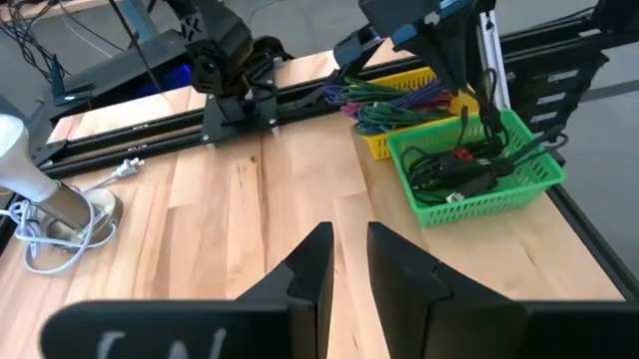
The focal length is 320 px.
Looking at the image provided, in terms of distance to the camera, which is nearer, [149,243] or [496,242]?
[496,242]

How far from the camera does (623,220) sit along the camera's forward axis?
1100mm

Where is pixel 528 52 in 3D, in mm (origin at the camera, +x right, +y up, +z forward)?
(321, 202, 497)

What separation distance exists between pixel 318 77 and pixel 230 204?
284 mm

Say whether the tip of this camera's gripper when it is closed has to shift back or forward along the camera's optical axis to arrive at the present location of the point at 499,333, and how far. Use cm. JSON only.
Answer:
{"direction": "back", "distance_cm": 6.9}

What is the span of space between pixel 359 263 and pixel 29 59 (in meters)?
1.91

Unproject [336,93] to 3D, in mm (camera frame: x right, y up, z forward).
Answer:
(19, 114, 411)

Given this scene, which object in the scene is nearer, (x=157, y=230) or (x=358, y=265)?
(x=358, y=265)

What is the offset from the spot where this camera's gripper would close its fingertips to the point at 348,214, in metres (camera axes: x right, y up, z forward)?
(0.023, -0.021, 0.289)

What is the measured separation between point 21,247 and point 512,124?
2.220 feet

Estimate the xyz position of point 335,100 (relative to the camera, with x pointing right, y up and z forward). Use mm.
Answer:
(18, 105, 413)

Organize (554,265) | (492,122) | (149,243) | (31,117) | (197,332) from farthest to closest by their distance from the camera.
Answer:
(31,117) → (149,243) → (492,122) → (554,265) → (197,332)

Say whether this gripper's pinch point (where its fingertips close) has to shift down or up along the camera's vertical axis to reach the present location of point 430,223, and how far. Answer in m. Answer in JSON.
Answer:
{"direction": "down", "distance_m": 0.027}

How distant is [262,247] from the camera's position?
15.37 inches

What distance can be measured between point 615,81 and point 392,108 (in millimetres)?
1723

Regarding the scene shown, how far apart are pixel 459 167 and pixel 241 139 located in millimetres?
332

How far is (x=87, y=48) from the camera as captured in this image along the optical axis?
1871 millimetres

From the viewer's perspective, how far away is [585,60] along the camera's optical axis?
19.68 inches

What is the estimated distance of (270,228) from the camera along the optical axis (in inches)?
15.98

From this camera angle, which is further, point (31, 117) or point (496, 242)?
point (31, 117)

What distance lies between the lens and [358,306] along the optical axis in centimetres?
32.9

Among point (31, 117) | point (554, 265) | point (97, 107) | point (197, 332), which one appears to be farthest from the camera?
point (31, 117)

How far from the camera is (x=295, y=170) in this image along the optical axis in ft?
1.50

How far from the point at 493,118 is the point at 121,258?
495 mm

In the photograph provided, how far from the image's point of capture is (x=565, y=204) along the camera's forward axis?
356mm

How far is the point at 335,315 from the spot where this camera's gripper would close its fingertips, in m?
0.25

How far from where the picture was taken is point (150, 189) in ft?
1.59
